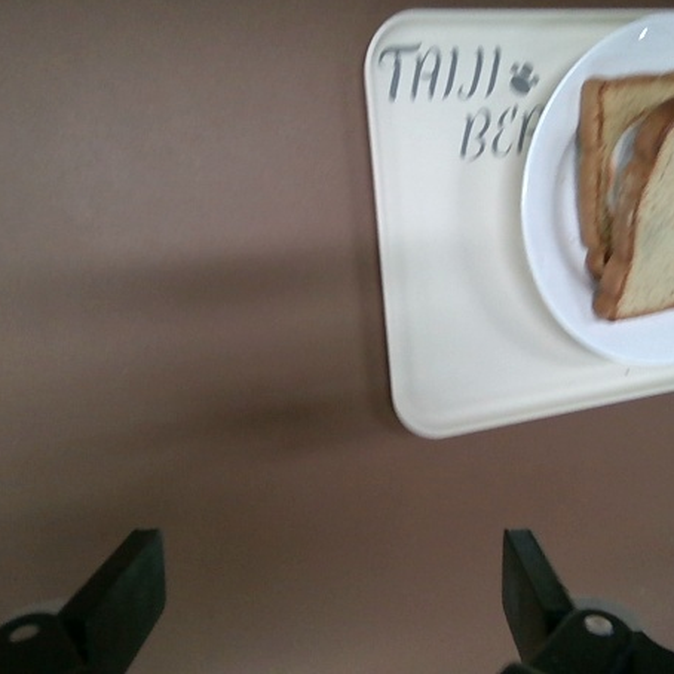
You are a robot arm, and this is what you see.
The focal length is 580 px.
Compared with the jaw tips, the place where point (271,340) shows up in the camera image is higher.
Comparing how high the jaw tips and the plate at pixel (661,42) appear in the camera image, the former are lower.
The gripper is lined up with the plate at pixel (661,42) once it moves 19.7 cm right and 22.6 cm up.
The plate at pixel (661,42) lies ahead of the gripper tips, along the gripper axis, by 22.5 cm.
